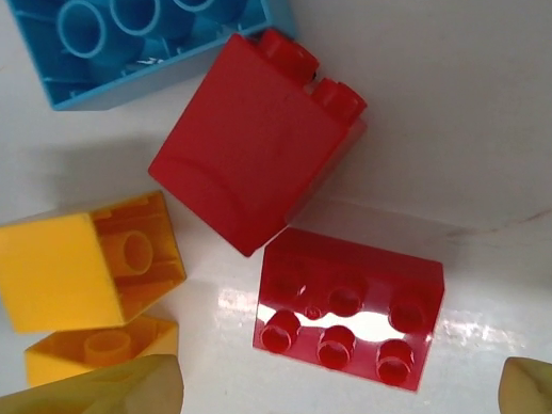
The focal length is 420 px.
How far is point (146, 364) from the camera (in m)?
0.09
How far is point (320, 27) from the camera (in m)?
0.11
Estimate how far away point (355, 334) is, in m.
0.11
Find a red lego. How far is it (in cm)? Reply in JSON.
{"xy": [260, 131], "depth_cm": 8.9}
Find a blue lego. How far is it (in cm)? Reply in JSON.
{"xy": [111, 37], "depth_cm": 10.1}
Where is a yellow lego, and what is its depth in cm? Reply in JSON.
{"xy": [87, 269], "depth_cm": 10.9}
